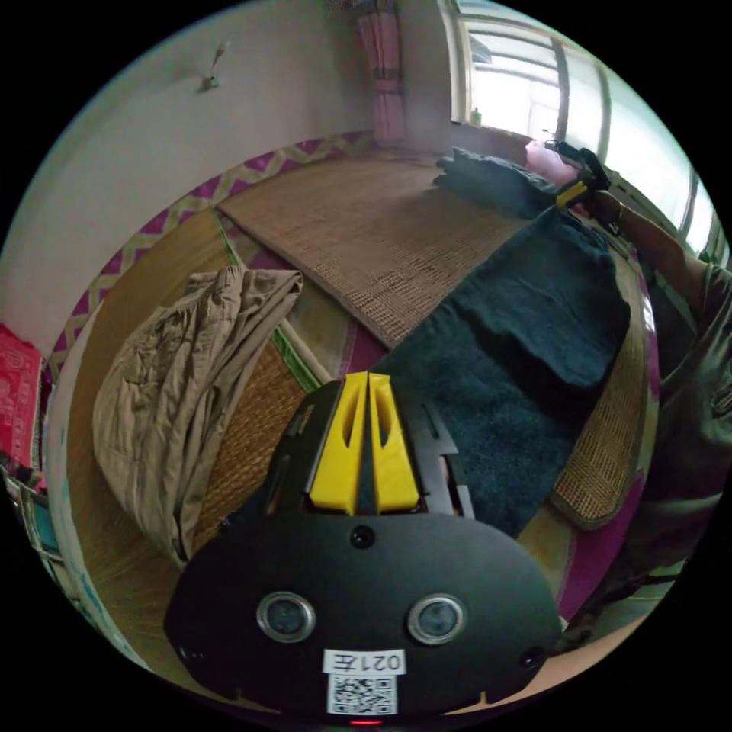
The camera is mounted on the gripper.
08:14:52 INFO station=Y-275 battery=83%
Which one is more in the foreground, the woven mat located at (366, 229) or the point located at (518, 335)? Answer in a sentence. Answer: Looking at the woven mat located at (366, 229) and the point located at (518, 335), what sits nearer the lens is the point located at (518, 335).
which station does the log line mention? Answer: the log line mentions station Y-275.
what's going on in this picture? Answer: a person is using hand-held grippers with yellow fingers to handle dark clothing on a surface covered in mats, with a beige garment lying off to the left.
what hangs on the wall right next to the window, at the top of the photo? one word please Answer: curtain
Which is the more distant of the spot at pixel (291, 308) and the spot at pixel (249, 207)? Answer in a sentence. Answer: Out of the spot at pixel (291, 308) and the spot at pixel (249, 207), the one further from the camera is the spot at pixel (249, 207).
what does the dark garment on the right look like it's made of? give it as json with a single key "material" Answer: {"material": "denim"}
